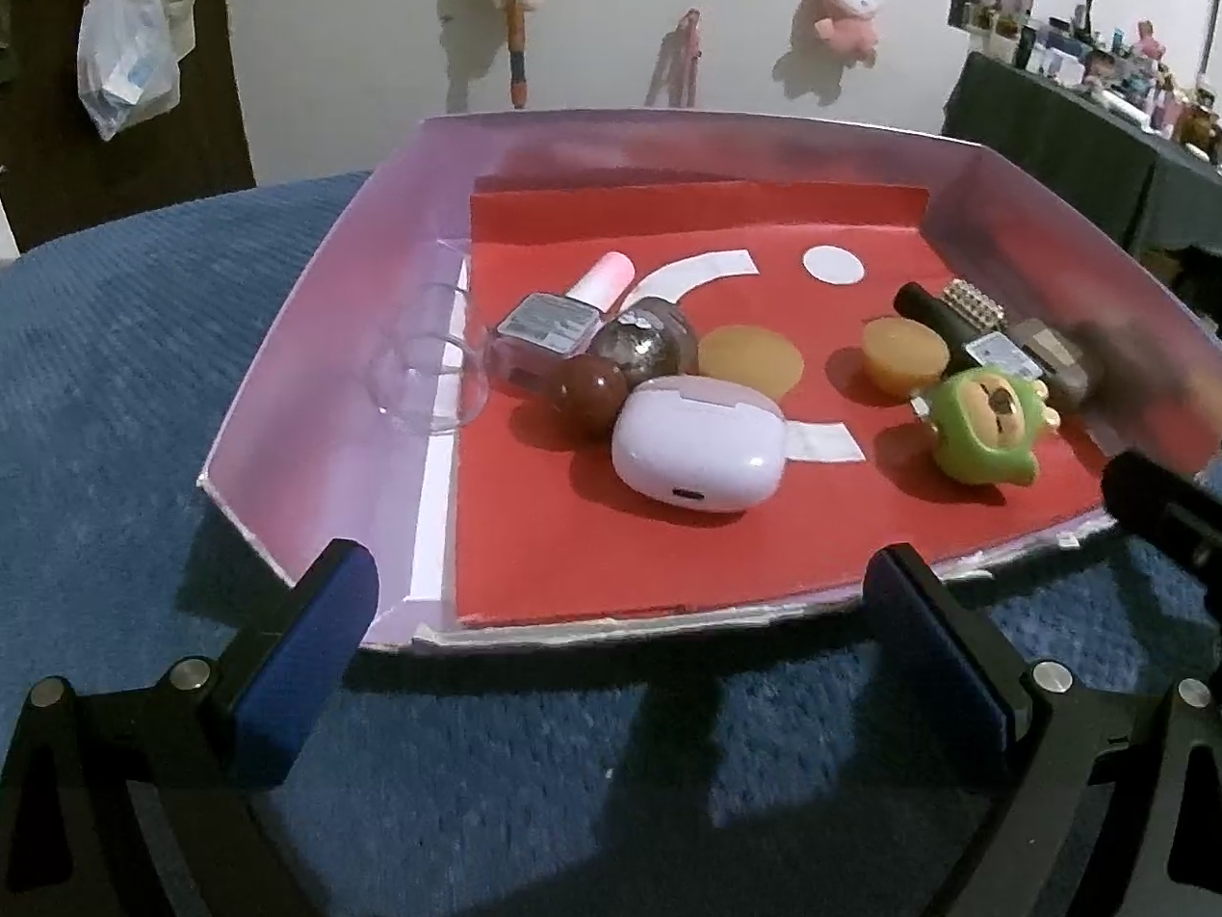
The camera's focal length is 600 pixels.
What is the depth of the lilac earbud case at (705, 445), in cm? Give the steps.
True size: about 5.0 cm
Edges: (613, 428), (786, 460)
Size in the image = sqrt((786 - 613)^2 + (460 - 428)^2) = 176 px
Depth = focal length * true size / size in the image = 600 * 5.0 / 176 = 17.0 cm
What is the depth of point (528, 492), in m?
0.18
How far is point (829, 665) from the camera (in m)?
0.14
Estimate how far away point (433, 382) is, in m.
0.21
